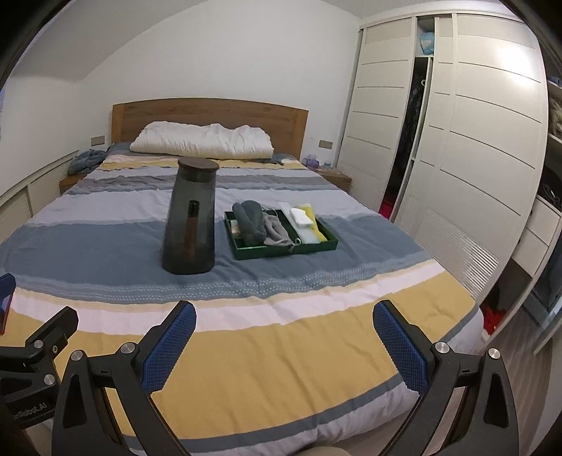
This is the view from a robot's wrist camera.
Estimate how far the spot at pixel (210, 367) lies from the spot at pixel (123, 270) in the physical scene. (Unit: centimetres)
35.4 cm

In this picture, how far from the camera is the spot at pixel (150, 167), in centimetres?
116.6 cm

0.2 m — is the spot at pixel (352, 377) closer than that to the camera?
nope

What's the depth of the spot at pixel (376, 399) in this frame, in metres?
0.287 m

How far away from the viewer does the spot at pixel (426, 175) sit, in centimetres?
137.4 cm

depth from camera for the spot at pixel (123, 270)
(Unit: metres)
0.459 m

